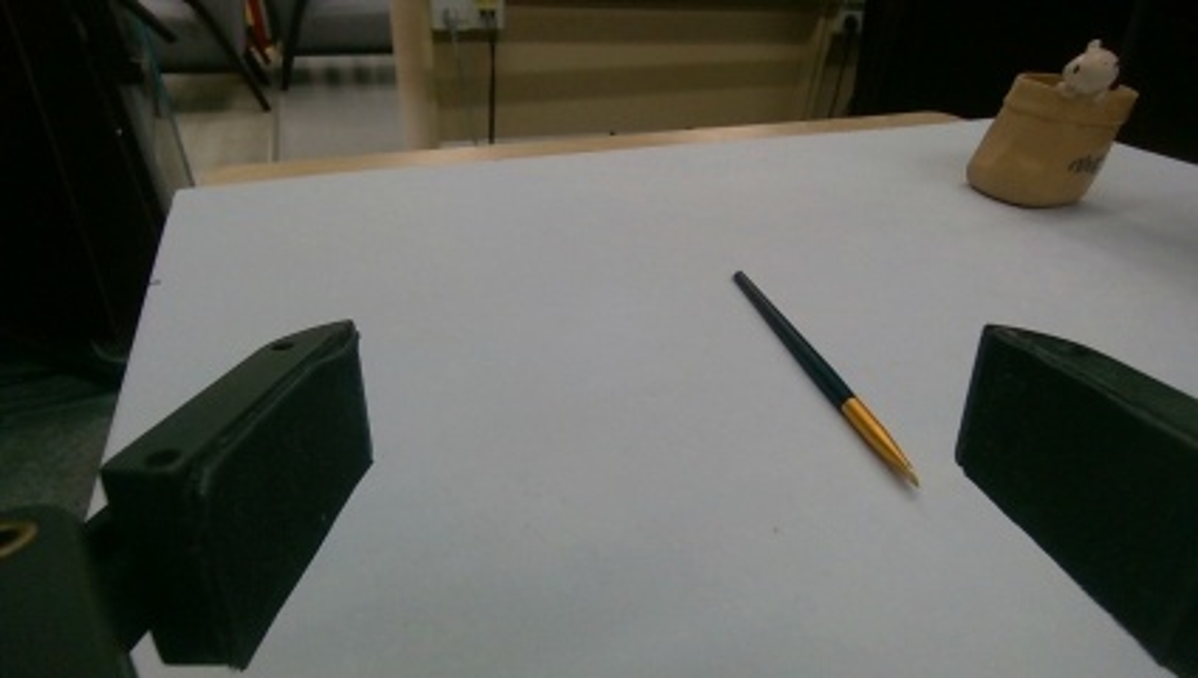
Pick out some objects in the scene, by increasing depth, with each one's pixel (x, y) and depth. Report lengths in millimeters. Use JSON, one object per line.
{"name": "small white plush toy", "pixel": [1092, 74], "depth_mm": 380}
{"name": "brown fabric pot", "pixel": [1046, 145], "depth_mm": 411}

